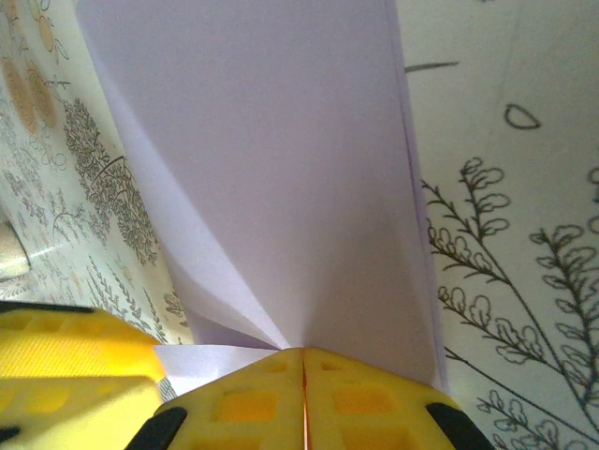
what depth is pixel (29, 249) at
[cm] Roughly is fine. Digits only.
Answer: 38
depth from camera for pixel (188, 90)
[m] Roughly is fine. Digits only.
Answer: 0.09
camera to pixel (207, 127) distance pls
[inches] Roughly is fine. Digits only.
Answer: 3
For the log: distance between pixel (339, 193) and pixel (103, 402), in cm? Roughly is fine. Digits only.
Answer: 9
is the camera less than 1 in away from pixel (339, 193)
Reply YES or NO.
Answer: NO.
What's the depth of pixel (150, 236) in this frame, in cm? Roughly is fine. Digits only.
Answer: 14
